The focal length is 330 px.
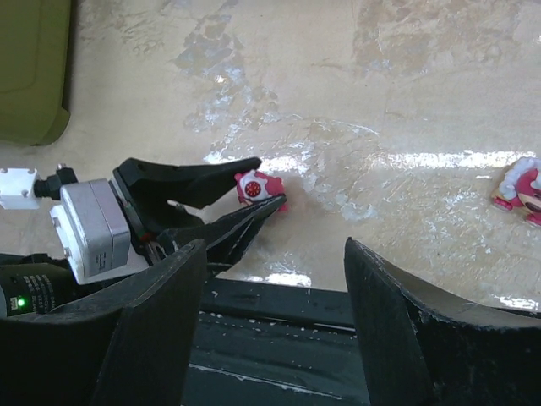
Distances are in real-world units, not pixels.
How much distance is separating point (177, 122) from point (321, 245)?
0.777 feet

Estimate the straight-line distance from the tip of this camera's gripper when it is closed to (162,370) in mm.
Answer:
69

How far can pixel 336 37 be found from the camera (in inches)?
13.60

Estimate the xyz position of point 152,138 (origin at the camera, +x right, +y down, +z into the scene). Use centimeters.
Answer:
(-16.1, -9.0, 42.9)

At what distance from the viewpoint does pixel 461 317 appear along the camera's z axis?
0.065 m

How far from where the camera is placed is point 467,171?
296 mm

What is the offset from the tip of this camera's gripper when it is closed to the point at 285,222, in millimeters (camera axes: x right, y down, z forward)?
(10, -3, 208)

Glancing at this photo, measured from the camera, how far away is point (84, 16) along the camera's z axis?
48.7 cm

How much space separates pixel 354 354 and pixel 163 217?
22.1cm

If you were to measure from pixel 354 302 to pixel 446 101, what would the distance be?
0.253m

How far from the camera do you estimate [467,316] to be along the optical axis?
67mm

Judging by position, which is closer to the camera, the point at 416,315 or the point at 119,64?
the point at 416,315

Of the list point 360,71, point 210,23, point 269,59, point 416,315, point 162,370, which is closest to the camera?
point 416,315

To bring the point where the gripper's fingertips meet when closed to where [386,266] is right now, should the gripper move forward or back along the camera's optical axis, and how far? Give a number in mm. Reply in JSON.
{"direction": "back", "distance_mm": 38}

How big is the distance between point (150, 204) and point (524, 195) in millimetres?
280

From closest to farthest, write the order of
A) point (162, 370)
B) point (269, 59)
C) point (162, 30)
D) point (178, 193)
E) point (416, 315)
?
point (416, 315) → point (162, 370) → point (178, 193) → point (269, 59) → point (162, 30)

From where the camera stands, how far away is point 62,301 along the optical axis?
0.221 metres

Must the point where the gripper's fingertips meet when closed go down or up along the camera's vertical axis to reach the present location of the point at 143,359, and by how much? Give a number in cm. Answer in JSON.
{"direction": "down", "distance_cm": 2.0}

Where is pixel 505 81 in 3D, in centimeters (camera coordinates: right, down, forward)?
(20.0, -11.1, 28.8)

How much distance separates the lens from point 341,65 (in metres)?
0.342

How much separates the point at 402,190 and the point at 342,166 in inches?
2.48

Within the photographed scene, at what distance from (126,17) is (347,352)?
509 mm

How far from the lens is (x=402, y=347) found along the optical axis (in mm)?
82

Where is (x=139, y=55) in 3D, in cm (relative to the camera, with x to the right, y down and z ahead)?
(-18.5, -20.6, 44.4)

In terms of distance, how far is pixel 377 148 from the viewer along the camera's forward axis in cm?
32.5

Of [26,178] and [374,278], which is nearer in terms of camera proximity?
[374,278]

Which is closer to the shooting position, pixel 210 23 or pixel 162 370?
pixel 162 370
